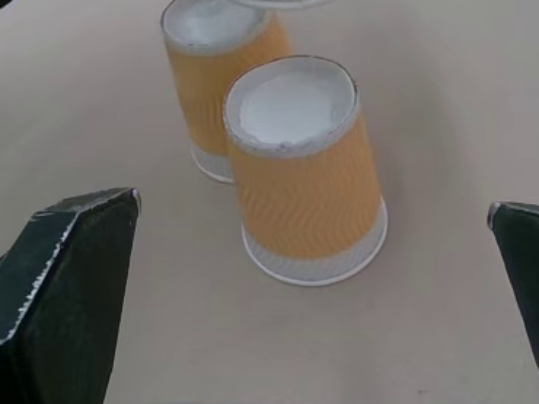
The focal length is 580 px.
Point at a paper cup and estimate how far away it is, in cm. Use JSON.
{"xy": [315, 216], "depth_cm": 23.0}
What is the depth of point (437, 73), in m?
0.334
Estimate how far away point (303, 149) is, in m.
0.207
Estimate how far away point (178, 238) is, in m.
0.293
